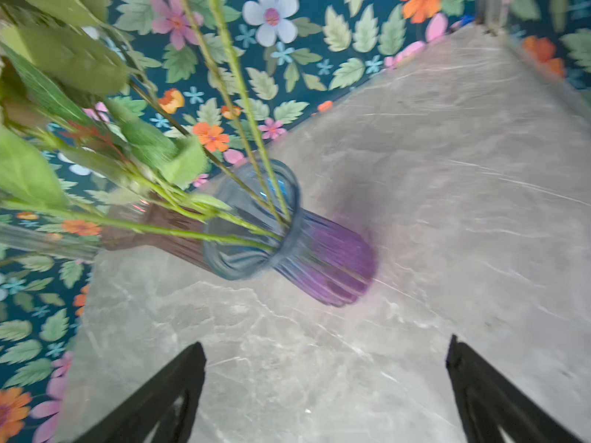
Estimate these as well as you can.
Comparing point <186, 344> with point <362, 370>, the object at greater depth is point <186, 344>.
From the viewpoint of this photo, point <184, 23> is 39 centimetres away.
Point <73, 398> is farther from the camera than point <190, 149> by 46 centimetres.
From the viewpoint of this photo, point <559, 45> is 32 centimetres away.
